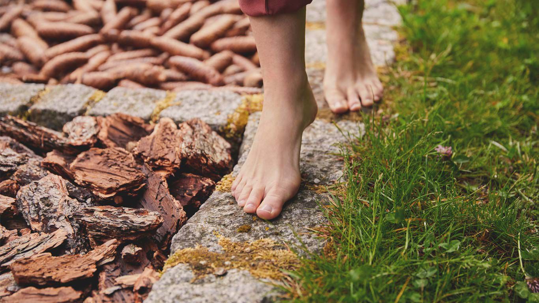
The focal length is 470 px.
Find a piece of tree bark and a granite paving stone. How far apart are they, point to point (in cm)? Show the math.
Piece of tree bark: pixel (62, 266), depth ≈ 52.6 cm
Granite paving stone: pixel (204, 107), depth ≈ 79.1 cm
Difference across the image ≈ 23.6 cm
Depth difference = 79.1 - 52.6 = 26.5 cm
Distance = √(difference across the image² + depth difference²) = √(23.6² + 26.5²) = 35.5 cm
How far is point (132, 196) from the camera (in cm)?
62.5
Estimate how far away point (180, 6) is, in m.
1.063
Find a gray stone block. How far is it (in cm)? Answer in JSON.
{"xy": [235, 218], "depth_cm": 58.1}
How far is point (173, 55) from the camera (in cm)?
98.4
